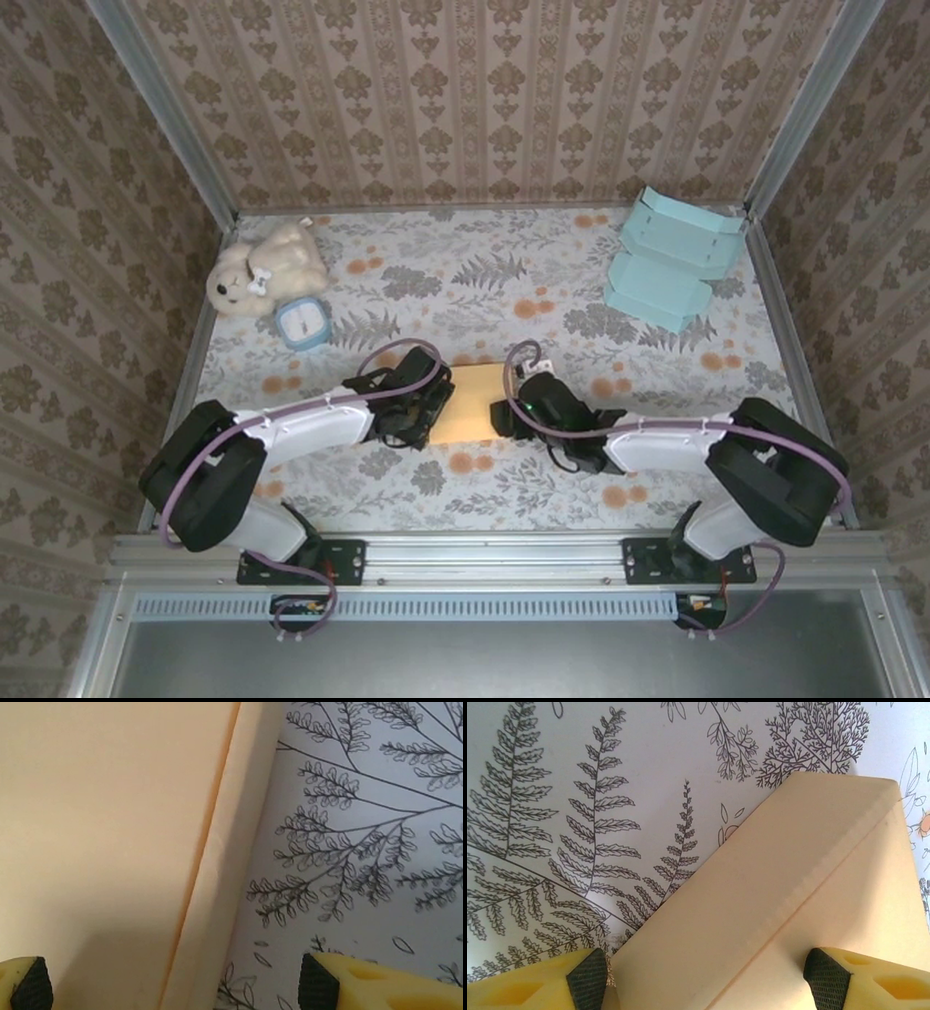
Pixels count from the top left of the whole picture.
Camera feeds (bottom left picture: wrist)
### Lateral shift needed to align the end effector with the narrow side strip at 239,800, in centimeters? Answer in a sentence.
Relative to the jaws, the side-to-side position of the narrow side strip at 239,800 is 1.5 cm to the right.

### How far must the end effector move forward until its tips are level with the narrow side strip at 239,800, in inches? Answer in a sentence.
The approach depth from the fingertips to the narrow side strip at 239,800 is about 0.8 in.

